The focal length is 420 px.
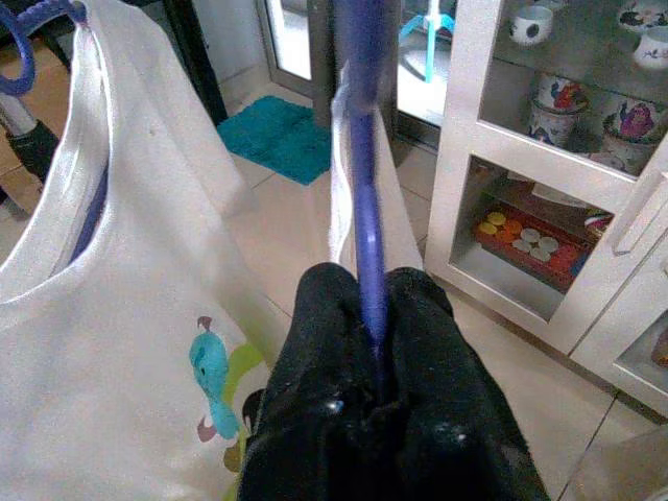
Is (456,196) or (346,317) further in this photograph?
(456,196)

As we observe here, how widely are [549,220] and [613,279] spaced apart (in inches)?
5.88

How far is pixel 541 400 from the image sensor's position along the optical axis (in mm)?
820

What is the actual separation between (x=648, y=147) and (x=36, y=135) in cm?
69.1

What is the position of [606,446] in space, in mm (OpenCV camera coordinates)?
(500, 358, 763)

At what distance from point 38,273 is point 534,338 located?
2.992 ft

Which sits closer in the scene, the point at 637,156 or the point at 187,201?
the point at 187,201

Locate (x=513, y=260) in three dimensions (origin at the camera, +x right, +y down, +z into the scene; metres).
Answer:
(0.389, 0.025, 0.903)

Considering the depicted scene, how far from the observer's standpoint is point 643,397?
75.1cm

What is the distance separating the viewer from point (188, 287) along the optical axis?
1.078 feet

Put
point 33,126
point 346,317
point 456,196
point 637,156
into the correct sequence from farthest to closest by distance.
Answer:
point 456,196, point 637,156, point 33,126, point 346,317

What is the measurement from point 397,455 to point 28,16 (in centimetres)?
27.0

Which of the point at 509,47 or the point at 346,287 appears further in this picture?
the point at 509,47

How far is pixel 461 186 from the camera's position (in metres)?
0.774

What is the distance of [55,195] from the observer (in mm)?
222

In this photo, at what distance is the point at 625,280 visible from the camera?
0.644 metres

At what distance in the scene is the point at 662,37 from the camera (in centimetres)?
52.7

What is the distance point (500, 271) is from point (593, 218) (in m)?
0.268

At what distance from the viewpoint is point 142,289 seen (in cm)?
27.9

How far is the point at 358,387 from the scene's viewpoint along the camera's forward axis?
0.063 metres

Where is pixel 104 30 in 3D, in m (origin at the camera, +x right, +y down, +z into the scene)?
(-0.143, -0.138, 0.265)

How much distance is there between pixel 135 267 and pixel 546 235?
0.825 meters

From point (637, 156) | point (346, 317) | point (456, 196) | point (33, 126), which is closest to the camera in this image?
point (346, 317)
